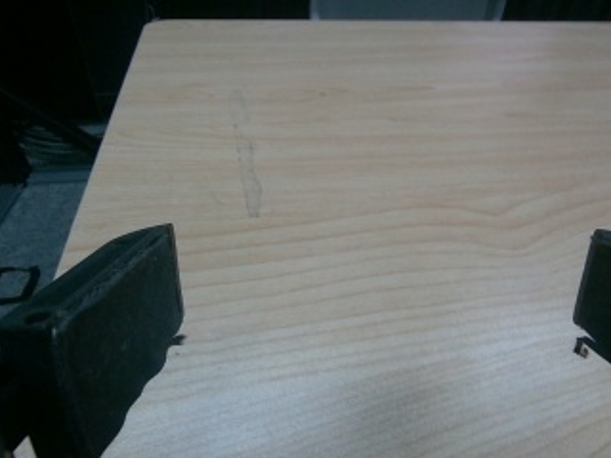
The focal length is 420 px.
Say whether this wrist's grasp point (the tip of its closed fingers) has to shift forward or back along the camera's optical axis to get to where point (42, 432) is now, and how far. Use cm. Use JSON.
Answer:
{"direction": "back", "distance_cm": 5.1}

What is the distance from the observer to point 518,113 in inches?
11.76

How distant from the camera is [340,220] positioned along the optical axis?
201 mm

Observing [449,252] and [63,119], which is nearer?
[449,252]

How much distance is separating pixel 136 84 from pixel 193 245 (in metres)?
0.190

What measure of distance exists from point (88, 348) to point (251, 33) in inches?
16.54

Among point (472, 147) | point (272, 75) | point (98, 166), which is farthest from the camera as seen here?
point (272, 75)

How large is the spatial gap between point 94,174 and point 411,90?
232mm

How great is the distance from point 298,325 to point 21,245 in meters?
1.008

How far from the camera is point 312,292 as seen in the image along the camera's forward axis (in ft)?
0.546

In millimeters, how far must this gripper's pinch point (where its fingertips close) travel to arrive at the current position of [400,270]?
68

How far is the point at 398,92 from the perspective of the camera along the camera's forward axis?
0.321 m

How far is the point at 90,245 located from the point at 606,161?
296 mm

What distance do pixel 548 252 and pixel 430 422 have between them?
10.6 cm

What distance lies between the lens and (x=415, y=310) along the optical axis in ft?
0.522

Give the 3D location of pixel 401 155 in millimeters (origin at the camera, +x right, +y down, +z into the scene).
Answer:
(59, -44, 247)

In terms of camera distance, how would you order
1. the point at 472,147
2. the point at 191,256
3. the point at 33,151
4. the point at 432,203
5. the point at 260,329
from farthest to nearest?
the point at 33,151 → the point at 472,147 → the point at 432,203 → the point at 191,256 → the point at 260,329

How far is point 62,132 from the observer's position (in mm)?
1124

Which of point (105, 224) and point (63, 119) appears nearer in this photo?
point (105, 224)

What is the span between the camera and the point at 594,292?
81mm

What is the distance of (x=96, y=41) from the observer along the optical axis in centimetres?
114.8

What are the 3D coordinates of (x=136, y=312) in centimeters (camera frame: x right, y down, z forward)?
(-2.9, 1.5, 7.5)

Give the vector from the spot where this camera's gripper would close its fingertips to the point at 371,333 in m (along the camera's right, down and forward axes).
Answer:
(0.005, 0.031, 0.039)

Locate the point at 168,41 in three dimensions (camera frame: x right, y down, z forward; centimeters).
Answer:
(-12.6, -17.5, 39.6)

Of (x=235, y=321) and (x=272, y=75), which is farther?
(x=272, y=75)

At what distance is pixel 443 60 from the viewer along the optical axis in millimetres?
385

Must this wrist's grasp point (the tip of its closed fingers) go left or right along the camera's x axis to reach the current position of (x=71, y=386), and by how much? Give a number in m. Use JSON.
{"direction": "left", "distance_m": 0.051}
